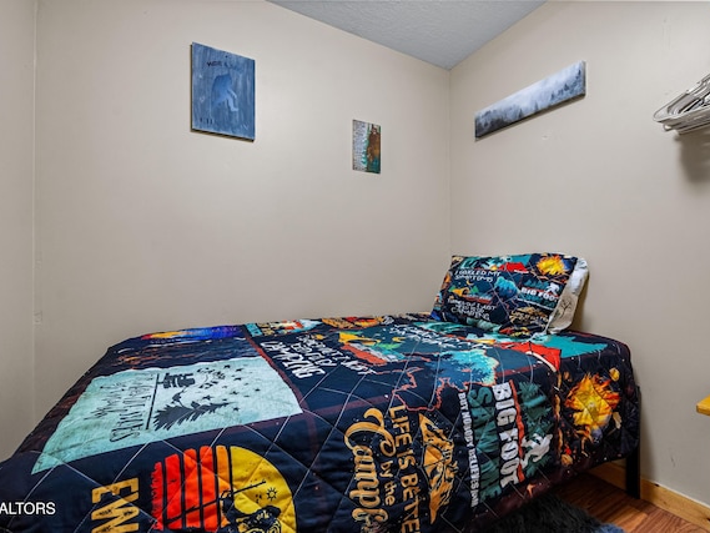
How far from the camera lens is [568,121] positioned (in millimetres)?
1642

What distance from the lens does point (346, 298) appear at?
6.44ft

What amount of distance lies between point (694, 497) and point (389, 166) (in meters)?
2.05

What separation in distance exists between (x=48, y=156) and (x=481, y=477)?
1.99 m

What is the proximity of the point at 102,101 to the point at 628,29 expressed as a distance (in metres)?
2.34

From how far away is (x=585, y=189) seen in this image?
157 cm

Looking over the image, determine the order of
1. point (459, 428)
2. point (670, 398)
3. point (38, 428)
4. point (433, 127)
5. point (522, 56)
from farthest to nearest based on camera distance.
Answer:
point (433, 127), point (522, 56), point (670, 398), point (459, 428), point (38, 428)

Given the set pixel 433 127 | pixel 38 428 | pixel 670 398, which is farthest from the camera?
pixel 433 127

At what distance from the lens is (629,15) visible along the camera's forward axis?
143cm

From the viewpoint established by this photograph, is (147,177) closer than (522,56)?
Yes

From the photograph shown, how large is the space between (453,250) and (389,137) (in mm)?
901

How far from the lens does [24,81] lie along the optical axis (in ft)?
3.93

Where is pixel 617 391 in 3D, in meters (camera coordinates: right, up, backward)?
(1.00, -0.48, -1.26)

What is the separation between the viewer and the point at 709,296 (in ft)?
4.00

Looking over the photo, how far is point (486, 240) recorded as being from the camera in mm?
2059

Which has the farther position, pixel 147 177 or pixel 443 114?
pixel 443 114

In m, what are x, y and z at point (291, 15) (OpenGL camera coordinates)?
(-0.36, 1.42, -1.78)

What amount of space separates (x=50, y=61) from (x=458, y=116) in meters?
2.25

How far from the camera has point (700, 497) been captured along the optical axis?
1241mm

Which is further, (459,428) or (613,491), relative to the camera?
(613,491)

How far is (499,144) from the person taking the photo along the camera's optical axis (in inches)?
77.7

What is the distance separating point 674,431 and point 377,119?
82.7 inches

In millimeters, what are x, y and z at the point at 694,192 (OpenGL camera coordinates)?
(1280, 278, -1255)
